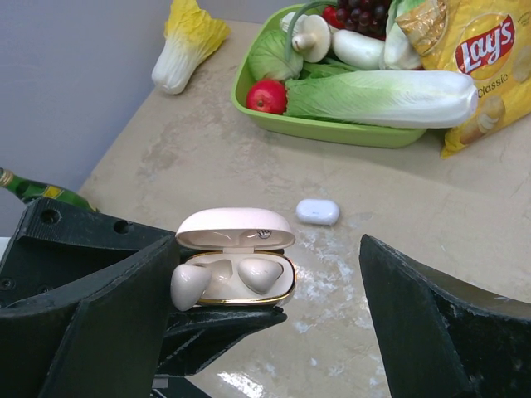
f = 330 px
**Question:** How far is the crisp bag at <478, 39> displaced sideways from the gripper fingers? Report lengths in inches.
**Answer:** Right by 10.6 inches.

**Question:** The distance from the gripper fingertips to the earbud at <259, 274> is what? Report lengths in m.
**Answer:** ~0.017 metres.

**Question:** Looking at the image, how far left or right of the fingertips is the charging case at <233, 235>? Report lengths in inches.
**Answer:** Left by 0.6 inches.

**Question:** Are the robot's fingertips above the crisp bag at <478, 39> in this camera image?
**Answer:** No.

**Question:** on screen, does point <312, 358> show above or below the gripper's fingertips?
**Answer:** Below.

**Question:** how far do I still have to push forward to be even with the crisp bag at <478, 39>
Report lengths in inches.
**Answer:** ~13.9 inches.

